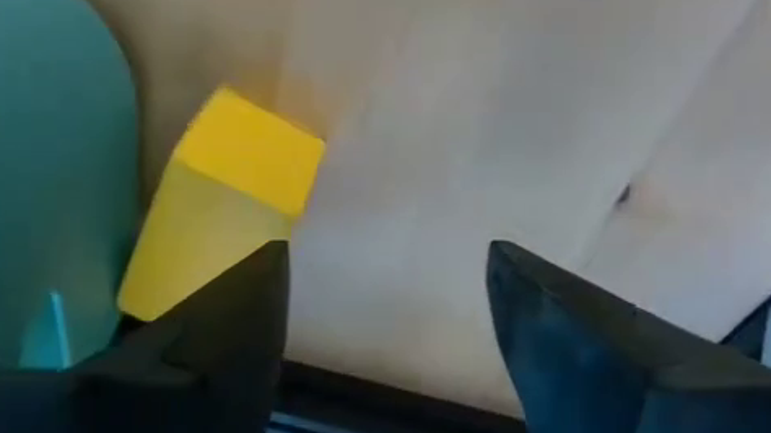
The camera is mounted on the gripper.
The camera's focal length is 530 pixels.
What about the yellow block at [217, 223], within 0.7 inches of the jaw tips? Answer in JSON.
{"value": false}
